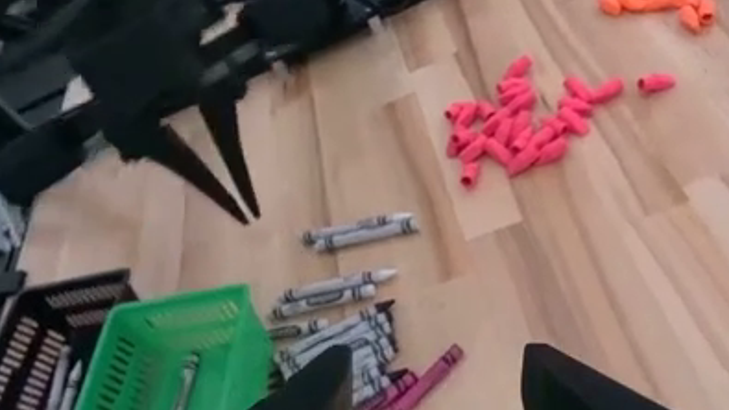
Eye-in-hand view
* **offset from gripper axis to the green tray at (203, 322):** Left: 13.5 centimeters, down: 12.6 centimeters.
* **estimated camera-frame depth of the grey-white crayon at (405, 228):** 43.0 centimeters.
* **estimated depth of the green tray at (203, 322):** 40.9 centimeters.
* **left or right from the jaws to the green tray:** Left.
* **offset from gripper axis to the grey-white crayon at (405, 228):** Right: 0.3 centimeters, down: 7.2 centimeters.
